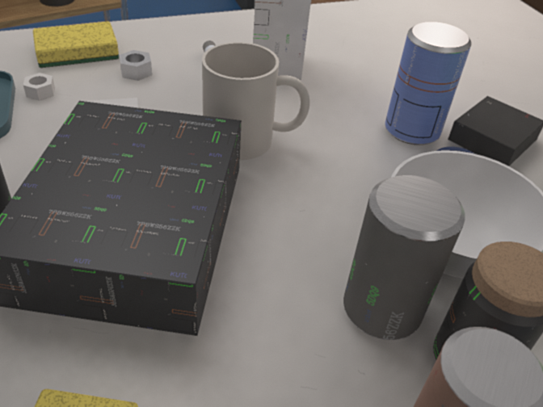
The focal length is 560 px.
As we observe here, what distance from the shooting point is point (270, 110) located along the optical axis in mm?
586

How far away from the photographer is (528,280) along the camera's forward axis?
0.363 metres

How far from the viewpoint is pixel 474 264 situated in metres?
0.382

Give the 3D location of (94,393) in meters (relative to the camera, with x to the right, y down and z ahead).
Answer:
(-0.127, 0.136, 0.397)

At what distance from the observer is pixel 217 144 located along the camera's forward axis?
519 millimetres

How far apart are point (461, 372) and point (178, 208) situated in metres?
0.253

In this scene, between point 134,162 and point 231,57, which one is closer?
point 134,162

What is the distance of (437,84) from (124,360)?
413 mm

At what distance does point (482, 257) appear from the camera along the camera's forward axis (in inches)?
14.79

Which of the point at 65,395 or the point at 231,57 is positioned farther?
the point at 231,57

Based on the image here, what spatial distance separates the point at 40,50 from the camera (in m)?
0.705

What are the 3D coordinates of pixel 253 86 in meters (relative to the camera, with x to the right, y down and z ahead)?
(-0.018, -0.115, 0.548)

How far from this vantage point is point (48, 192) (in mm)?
454

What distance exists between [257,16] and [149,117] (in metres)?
0.225

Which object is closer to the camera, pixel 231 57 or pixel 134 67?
pixel 231 57

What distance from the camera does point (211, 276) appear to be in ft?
1.560

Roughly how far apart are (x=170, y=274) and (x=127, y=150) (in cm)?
15.4
